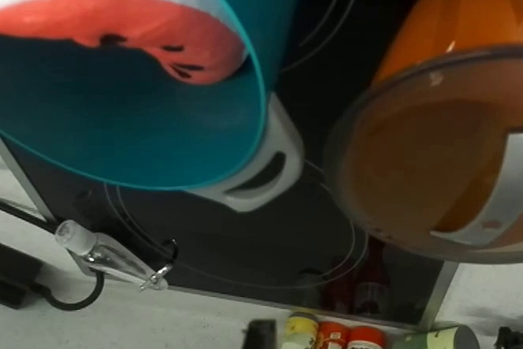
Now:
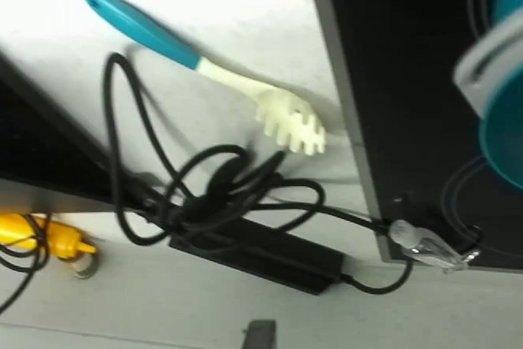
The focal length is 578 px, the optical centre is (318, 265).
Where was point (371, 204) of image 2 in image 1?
[33, 196]
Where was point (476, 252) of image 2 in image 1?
[166, 268]
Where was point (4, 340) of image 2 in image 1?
out of view
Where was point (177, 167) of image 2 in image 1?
out of view
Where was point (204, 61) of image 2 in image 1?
out of view
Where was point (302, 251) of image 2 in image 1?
out of view
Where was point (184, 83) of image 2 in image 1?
out of view
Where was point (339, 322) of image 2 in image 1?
[37, 343]
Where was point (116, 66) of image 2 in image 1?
out of view
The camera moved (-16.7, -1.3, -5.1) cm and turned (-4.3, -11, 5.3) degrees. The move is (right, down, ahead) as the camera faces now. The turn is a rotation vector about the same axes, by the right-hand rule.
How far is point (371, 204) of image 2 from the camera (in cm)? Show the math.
Same point in image 1: (33, 196)
Lens distortion: small
Corrected for the turn = (33, 196) rotated by (4.3, 11, -5.3) degrees = (152, 178)
Parallax in x = 152 - 371 = -219 px
Pixels from centre = 152 - 318 = -166 px
Depth = (focal length * move right - pixels from centre * move ahead) / parallax = (578 * (-16.7) - (-166) * (-5.1)) / (-219) = (-9652.6 - 846.6) / (-219) = -10499.2 / (-219) = 47.9 cm
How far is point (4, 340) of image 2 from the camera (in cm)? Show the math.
Same point in image 1: out of view, so can't triangulate
Depth by eye ~ 70.9 cm
